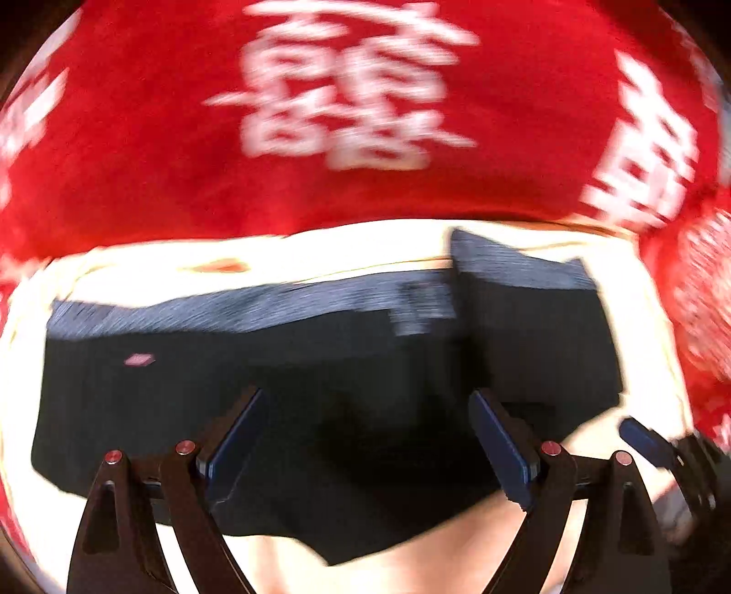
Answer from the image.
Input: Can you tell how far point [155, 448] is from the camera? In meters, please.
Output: The depth is 0.163 m.
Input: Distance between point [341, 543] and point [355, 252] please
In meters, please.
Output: 0.253 m or so.
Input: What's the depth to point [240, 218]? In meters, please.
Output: Roughly 0.234 m.
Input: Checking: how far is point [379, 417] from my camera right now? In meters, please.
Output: About 0.198 m.
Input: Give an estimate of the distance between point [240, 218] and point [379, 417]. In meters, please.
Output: 0.212 m or so.
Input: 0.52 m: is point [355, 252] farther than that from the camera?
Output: Nope
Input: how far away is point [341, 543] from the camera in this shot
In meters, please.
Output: Approximately 0.161 m.
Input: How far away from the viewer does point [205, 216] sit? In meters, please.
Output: It's 0.226 m away.
